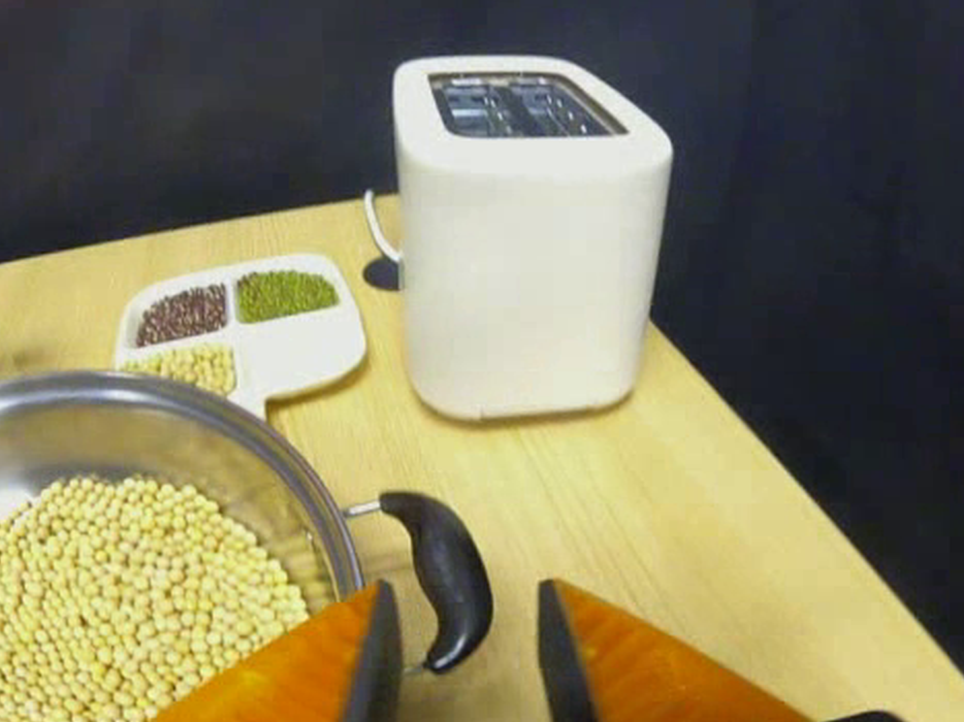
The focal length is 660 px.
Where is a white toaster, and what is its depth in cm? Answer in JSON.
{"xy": [531, 151], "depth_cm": 24.7}
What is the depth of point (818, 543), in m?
0.231
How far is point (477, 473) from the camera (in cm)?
28.9
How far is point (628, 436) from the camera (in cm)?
30.3
